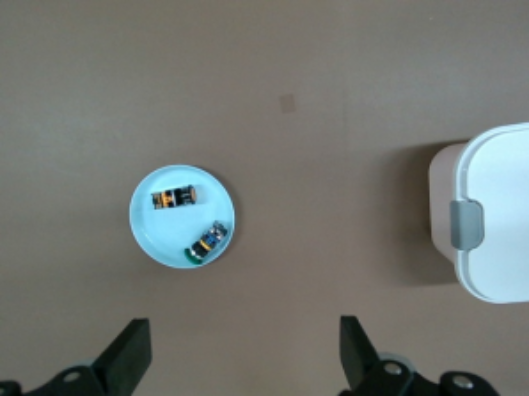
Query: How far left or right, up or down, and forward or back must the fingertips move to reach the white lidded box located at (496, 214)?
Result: Right by 302 millimeters, up by 24 millimeters, forward by 244 millimeters.
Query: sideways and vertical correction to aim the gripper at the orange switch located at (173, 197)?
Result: Left by 147 millimeters, up by 36 millimeters.
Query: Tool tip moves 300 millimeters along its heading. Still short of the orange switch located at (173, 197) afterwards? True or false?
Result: True.
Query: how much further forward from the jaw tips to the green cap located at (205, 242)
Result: 380 millimeters.
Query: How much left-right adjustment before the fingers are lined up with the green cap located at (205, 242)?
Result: Left by 96 millimeters.
